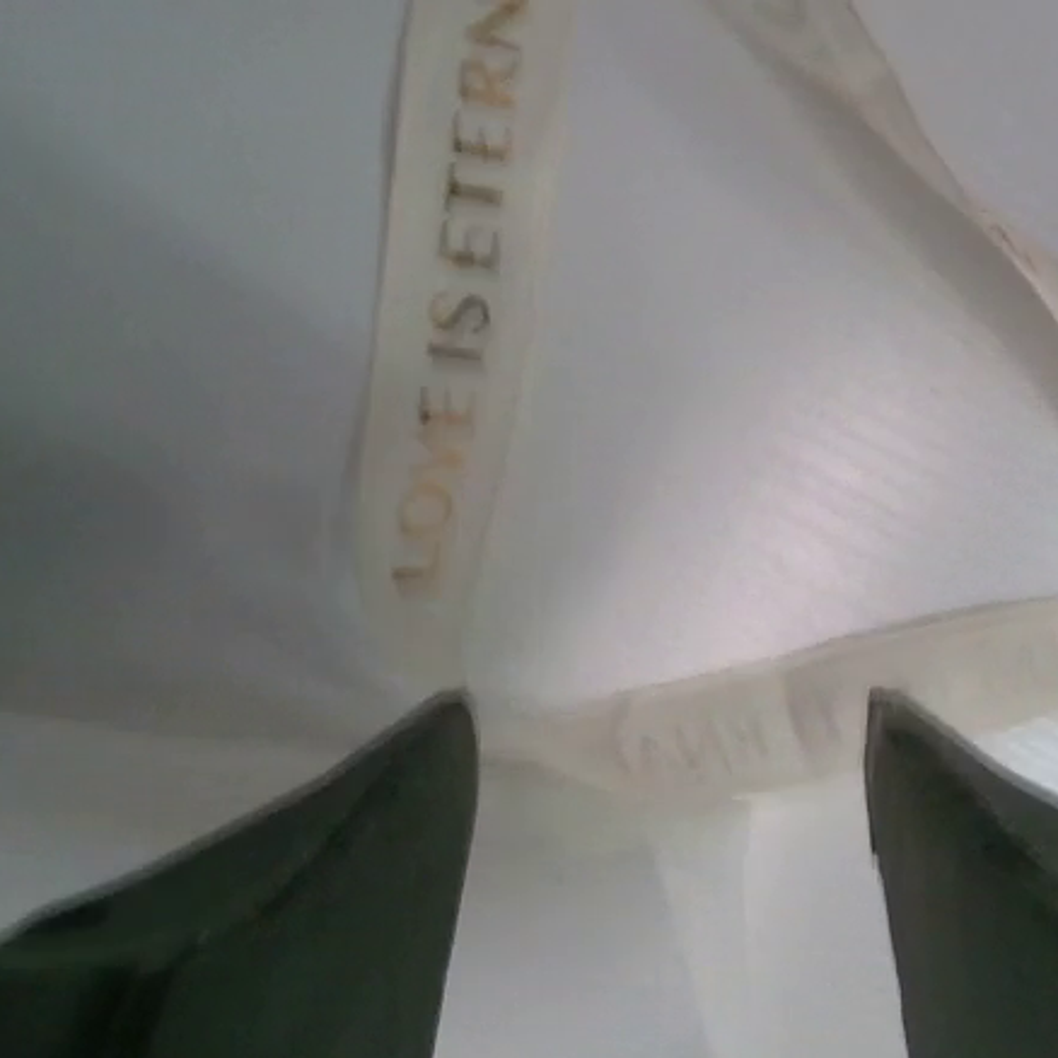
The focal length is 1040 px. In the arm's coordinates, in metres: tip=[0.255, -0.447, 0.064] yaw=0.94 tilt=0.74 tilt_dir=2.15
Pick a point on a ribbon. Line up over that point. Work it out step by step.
Ribbon: at (448, 363)
Spot straight below the gripper: (595, 634)
Error right in the picture ≈ -0.025 m
Error up in the picture ≈ 0.049 m
Picture right, in the arm's axes = (cos(yaw), sin(yaw)) = (cos(0.94), sin(0.94)) = (0.590, 0.808)
Picture up, in the arm's axes = (-sin(yaw), cos(yaw)) = (-0.808, 0.590)
Move = error right · picture right + error up · picture up = -0.025 · (0.590, 0.808) + 0.049 · (-0.808, 0.590) = (-0.054, 0.009) m
New position = tip + move = (0.255, -0.447) + (-0.054, 0.009) = (0.201, -0.438) m
Distance to move = √((-0.054)² + 0.009²) = 0.055 m
Lined up before the move (within 0.02 m)? 0.055 ≥ 0.02, so no
